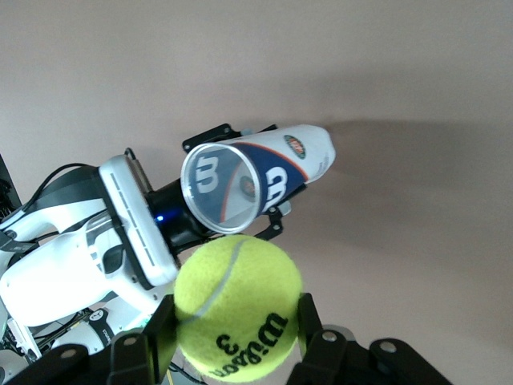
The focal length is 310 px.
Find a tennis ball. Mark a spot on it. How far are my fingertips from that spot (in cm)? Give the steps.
Where the fingertips would meet: at (237, 306), depth ≈ 16.4 cm
Tennis ball: at (237, 308), depth ≈ 12.3 cm
Ahead = object depth − fingertip depth = 12.3 − 16.4 = -4.1 cm
Right of the fingertips ≈ 0.3 cm
Down from the fingertips ≈ -1.4 cm
Total distance = √(ahead² + right² + down²) = √((-4.1)² + 0.3² + (-1.4)²) = 4.3 cm
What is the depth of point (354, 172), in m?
0.428
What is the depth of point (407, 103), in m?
0.362
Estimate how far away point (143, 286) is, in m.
0.312
